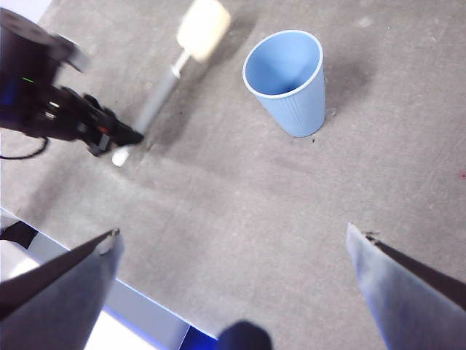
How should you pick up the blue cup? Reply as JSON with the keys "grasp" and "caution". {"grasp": "close the fingers around its sides or pinch its rim", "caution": "grip gently so it isn't crushed or tipped over"}
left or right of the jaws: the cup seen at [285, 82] right
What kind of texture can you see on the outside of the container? Its outer wall has fine ridges running along it.
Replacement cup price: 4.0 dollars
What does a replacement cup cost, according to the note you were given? 4.0 dollars
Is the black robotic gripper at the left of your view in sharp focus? No, it looks blurry.
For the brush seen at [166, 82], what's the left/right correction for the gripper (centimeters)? left 11.0 cm
